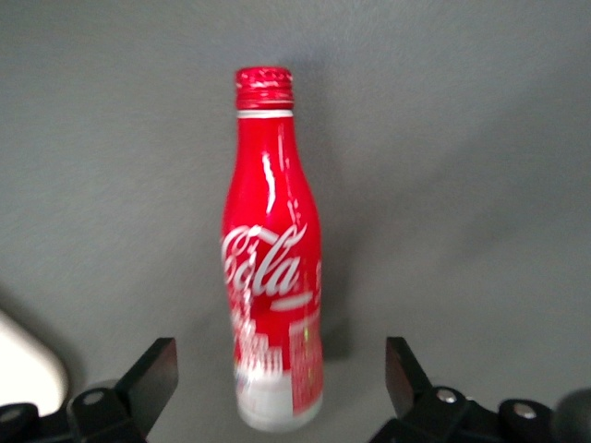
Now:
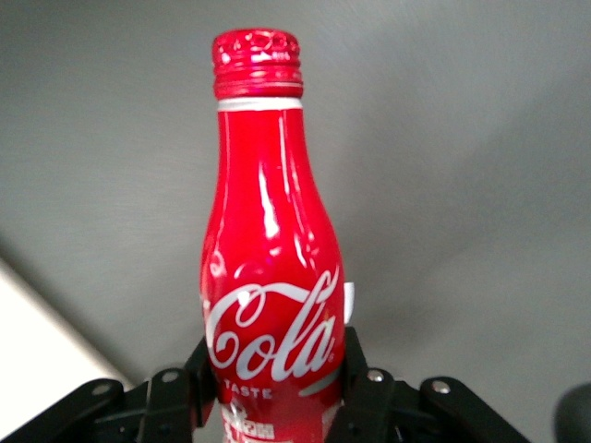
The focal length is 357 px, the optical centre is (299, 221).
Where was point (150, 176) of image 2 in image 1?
[52, 116]
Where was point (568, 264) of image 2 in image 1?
[507, 203]
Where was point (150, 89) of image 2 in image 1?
[41, 13]
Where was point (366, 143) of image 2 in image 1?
hidden
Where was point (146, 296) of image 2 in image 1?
[60, 252]
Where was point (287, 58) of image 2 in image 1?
moved
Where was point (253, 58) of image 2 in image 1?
moved
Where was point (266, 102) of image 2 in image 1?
moved
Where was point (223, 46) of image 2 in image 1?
moved
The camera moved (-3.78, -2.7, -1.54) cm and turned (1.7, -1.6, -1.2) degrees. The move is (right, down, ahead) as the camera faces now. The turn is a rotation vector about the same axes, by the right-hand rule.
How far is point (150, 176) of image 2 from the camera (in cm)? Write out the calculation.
Same point in image 1: (52, 116)
Lens distortion: small
Without the rotation = (52, 116) rotated by (-1.7, 1.6, 1.2) degrees = (70, 124)
Disparity in x = 70 − 150 = -80 px
Pixels from centre = 70 − 299 = -229 px
Depth = (focal length × move right − pixels from centre × move ahead) / disparity = (357 × (-3.78) − (-229) × (-1.54)) / (-80) = (-1349.46 − 352.66) / (-80) = -1702.12 / (-80) = 21.3 cm
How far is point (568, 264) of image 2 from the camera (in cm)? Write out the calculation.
Same point in image 1: (507, 203)
Lens distortion: small
Without the rotation = (507, 203) rotated by (-1.7, 1.6, 1.2) degrees = (521, 218)
Disparity in x = 521 − 568 = -47 px
Pixels from centre = 521 − 299 = 222 px
Depth = (focal length × move right − pixels from centre × move ahead) / disparity = (357 × (-3.78) − 222 × (-1.54)) / (-47) = (-1349.46 − (-341.88)) / (-47) = -1007.58 / (-47) = 21.4 cm
